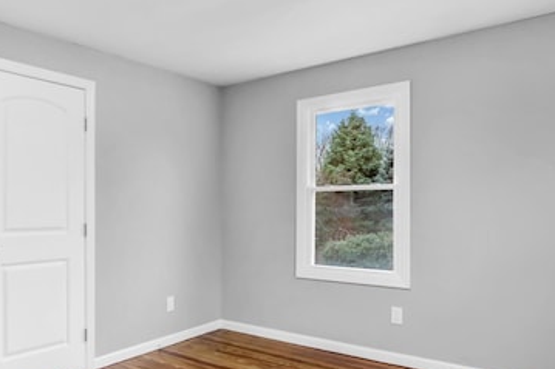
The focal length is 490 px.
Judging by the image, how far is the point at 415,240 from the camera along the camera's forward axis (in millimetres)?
3920

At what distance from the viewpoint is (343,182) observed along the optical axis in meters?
4.40

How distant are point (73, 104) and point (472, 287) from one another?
3177 millimetres

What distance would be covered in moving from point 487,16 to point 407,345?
2.41 metres

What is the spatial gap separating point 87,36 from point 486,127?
290cm

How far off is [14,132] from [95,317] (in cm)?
151

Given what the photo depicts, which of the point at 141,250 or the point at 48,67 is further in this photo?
the point at 141,250

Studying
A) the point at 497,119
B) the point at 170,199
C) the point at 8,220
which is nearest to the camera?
the point at 8,220

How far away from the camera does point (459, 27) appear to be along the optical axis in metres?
3.64

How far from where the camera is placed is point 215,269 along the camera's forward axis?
4.92 meters

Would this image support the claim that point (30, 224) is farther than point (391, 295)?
No

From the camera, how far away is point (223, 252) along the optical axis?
499 cm

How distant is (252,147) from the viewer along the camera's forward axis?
4.85m

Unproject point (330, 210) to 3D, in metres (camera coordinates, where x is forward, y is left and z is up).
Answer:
(4.45, -0.44, -0.24)

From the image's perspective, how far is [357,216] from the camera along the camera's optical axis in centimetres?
427

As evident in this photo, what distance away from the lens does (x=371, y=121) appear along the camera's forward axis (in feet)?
14.0

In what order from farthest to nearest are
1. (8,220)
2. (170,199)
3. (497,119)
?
1. (170,199)
2. (497,119)
3. (8,220)

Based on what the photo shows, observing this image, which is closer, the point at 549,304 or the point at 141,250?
the point at 549,304

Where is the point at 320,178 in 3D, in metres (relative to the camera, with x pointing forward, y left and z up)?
(4.52, -0.37, 0.05)

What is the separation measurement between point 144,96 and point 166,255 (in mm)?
1420

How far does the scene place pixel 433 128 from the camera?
389 centimetres

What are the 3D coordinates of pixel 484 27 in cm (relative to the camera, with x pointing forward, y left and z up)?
(367, -141, 108)

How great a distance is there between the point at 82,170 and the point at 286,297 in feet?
7.07
